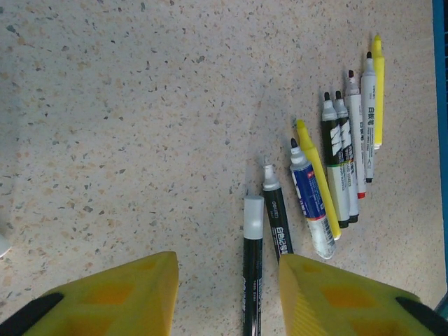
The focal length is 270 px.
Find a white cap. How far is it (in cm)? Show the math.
Pixel: (254, 203)
Edge pixels: (253, 239), (254, 196)
Size in the image = √((254 - 253)² + (239 - 196)²) = 43 px
True size ≈ 3.3 cm
Distance = focal length · true size / size in the image = 270 · 3.3 / 43 = 20.7 cm
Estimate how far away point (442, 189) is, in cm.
43.9
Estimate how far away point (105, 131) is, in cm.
15.7
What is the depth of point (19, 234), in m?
0.137
